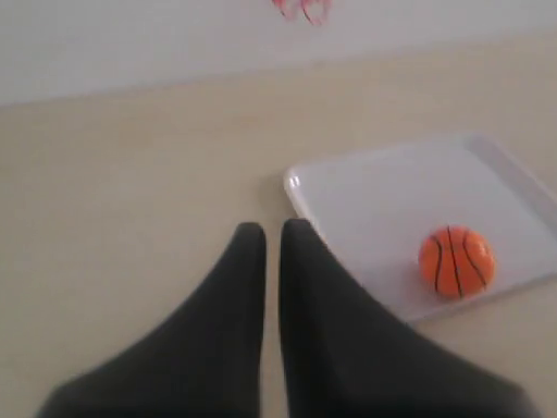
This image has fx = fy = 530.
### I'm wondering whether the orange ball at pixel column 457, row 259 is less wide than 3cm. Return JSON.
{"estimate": false}

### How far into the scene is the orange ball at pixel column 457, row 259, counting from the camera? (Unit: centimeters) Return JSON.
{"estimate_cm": 43.2}

